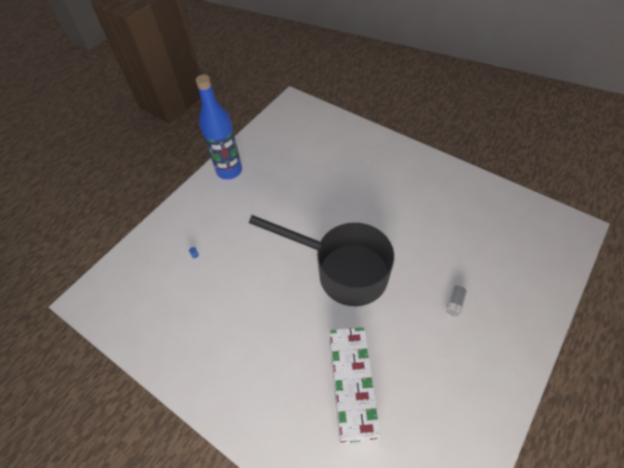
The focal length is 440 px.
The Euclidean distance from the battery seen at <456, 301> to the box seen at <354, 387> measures 30.4 cm.
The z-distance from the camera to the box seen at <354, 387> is 81.8 cm.
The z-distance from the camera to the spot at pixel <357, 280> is 101.7 cm.
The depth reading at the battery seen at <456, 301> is 94.7 cm.
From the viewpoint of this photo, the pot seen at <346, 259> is 105.0 cm away.
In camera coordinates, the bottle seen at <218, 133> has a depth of 107.0 cm.
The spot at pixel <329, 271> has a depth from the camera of 103.3 cm.
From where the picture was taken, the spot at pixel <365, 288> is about 90.6 cm away.
